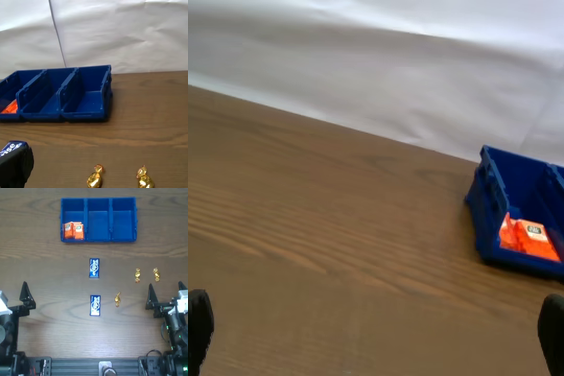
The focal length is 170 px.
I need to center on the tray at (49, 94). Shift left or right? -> Left
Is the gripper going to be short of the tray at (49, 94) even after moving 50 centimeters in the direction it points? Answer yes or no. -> No
